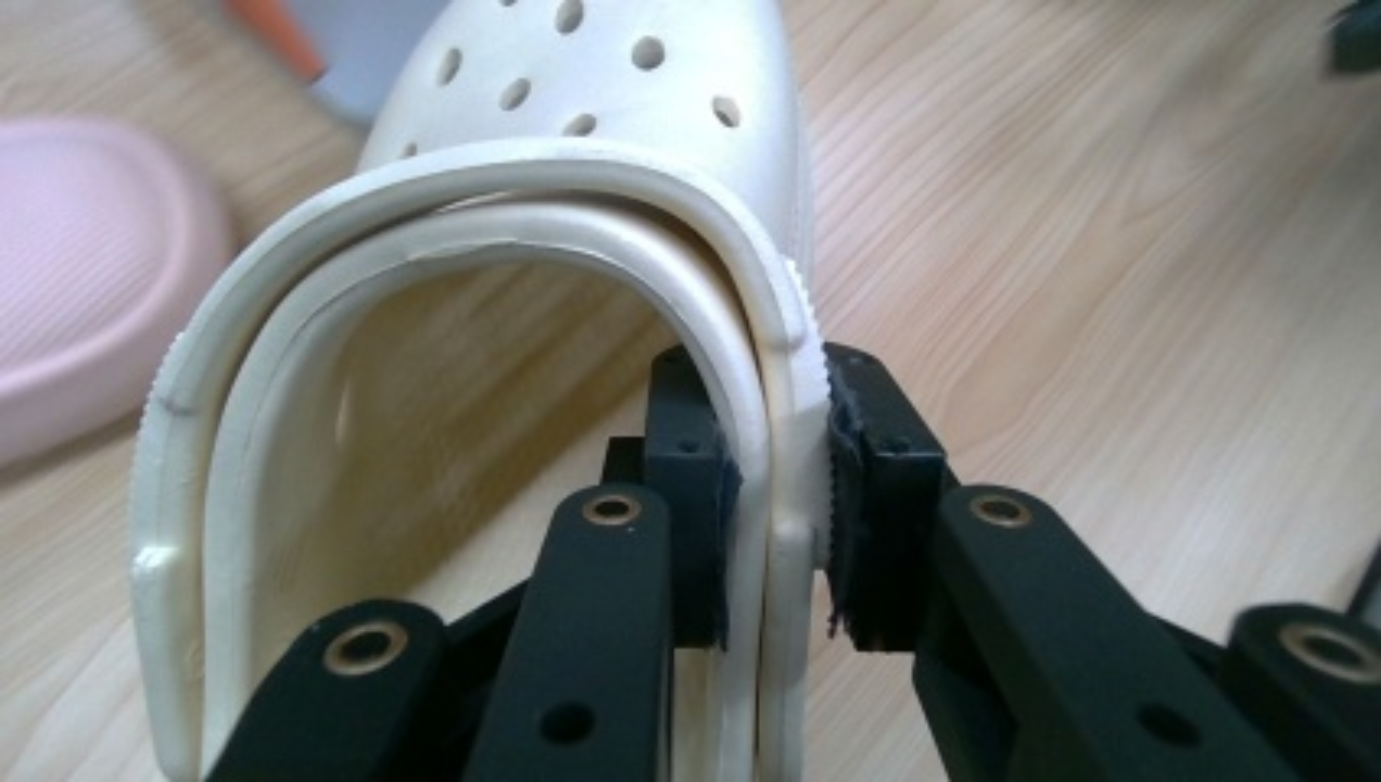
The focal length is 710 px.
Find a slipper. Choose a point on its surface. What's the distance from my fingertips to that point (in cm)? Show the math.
Where the fingertips would meet: pixel (751, 438), depth ≈ 11.4 cm
Slipper: pixel (415, 448), depth ≈ 19.2 cm
Forward = object depth − fingertip depth = 19.2 − 11.4 = 7.8 cm
Right of the fingertips ≈ -8.4 cm
Down from the fingertips ≈ 0.8 cm
Total distance = √(forward² + right² + down²) = √(7.8² + (-8.4)² + 0.8²) = 11.5 cm
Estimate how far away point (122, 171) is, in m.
0.183
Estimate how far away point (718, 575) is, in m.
0.081
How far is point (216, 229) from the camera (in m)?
0.193
